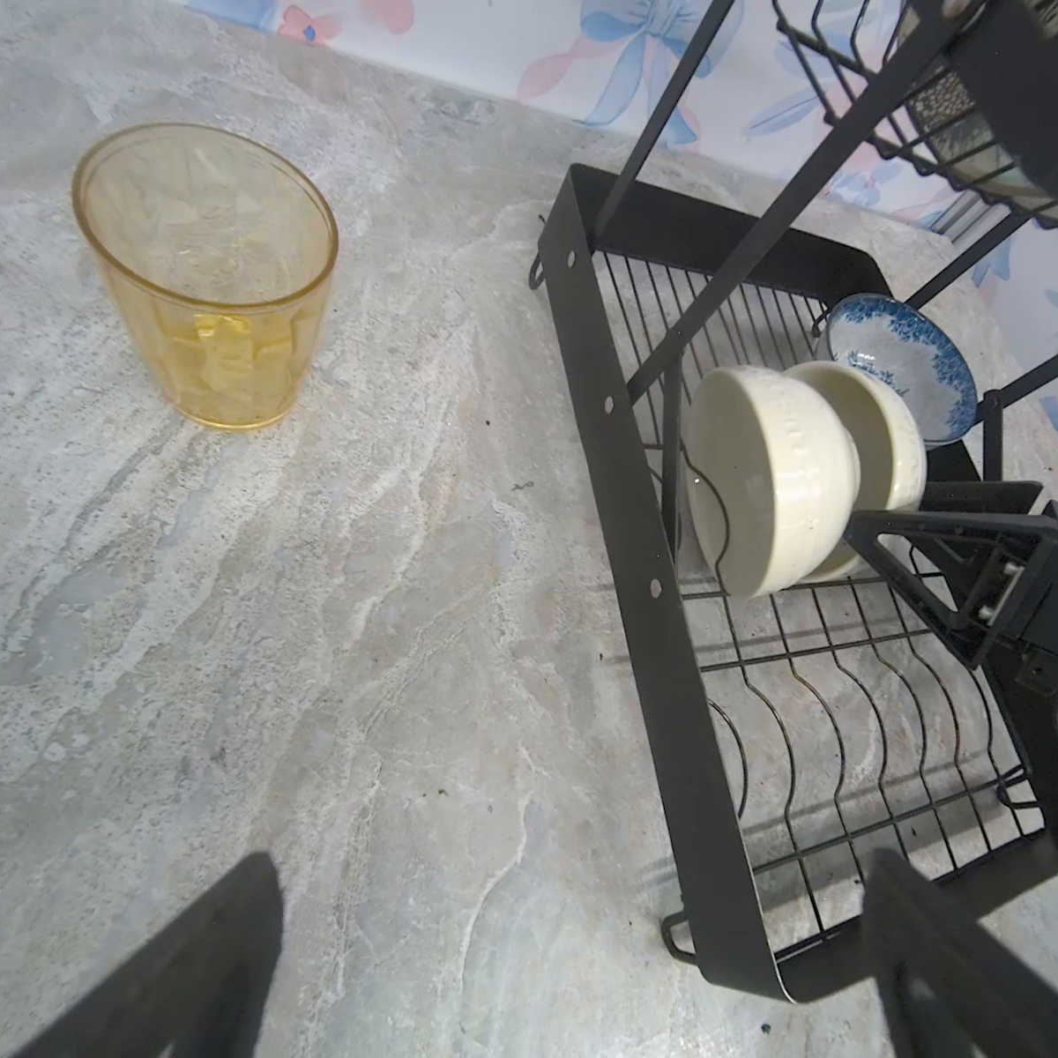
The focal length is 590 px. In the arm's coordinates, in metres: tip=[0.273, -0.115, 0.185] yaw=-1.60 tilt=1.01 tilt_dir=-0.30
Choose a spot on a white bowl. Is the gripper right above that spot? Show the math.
White bowl: pixel (771, 446)
Where the gripper would land: (396, 884)
Error right in the image ≈ 0.149 m
Error up in the image ≈ 0.179 m
Image right, in the arm's axes = (cos(yaw), sin(yaw)) = (cos(-1.60), sin(-1.60)) = (-0.029, -1.000)
Image up, in the arm's axes = (-sin(yaw), cos(yaw)) = (1.000, -0.029)
Move = error right × image right + error up × image up = 0.149 × (-0.029, -1.000) + 0.179 × (1.000, -0.029) = (0.175, -0.154) m
Goal = tip + move = (0.273, -0.115) + (0.175, -0.154) = (0.448, -0.269) m
Length of the move = √(0.175² + (-0.154)²) = 0.233 m
Lined up (within 0.02 m)? 0.233 ≥ 0.02, so no
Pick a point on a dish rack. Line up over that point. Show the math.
Dish rack: pixel (836, 743)
Where the gripper would land: (396, 884)
Error right in the image ≈ 0.250 m
Error up in the image ≈ 0.065 m
Image right, in the arm's axes = (cos(yaw), sin(yaw)) = (cos(-1.60), sin(-1.60)) = (-0.029, -1.000)
Image up, in the arm's axes = (-sin(yaw), cos(yaw)) = (1.000, -0.029)
Move = error right × image right + error up × image up = 0.250 × (-0.029, -1.000) + 0.065 × (1.000, -0.029) = (0.058, -0.252) m
Goal = tip + move = (0.273, -0.115) + (0.058, -0.252) = (0.331, -0.367) m
Length of the move = √(0.058² + (-0.252)²) = 0.259 m
Lined up to begin with (within 0.02 m)? 0.259 ≥ 0.02, so no
